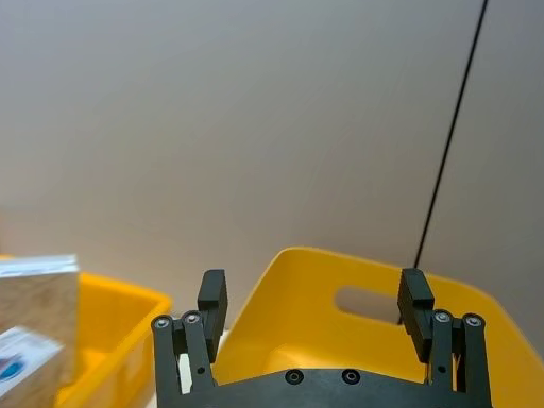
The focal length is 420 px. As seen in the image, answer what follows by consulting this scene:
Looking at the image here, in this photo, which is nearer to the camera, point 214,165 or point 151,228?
point 214,165

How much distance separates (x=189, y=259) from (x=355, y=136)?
217mm

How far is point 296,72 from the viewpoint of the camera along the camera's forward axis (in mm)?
388

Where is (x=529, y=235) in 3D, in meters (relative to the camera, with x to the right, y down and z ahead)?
(0.247, 0.030, 0.388)

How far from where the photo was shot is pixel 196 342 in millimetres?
141

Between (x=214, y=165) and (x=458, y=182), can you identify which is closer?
(x=458, y=182)

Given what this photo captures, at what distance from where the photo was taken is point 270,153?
410 mm

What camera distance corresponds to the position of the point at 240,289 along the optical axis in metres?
0.45

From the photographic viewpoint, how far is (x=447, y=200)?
0.39 meters

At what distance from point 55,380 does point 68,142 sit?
275mm

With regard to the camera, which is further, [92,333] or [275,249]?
[275,249]

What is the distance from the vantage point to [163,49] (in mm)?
403

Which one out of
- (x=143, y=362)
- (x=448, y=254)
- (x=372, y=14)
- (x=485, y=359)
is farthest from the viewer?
(x=448, y=254)

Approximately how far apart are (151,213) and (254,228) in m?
0.11

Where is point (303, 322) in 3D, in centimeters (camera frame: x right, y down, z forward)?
(3.2, 12.0, 42.4)

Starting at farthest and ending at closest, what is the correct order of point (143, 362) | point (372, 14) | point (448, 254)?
point (448, 254) → point (372, 14) → point (143, 362)

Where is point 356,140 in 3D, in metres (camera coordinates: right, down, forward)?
(0.080, -0.060, 0.394)

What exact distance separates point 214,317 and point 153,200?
31.2cm

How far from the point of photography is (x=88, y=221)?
46.3 cm

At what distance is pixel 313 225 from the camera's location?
421 mm

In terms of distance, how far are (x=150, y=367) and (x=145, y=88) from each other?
0.26 meters

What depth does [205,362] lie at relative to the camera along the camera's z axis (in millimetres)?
135

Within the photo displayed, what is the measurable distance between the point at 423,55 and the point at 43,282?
0.36m
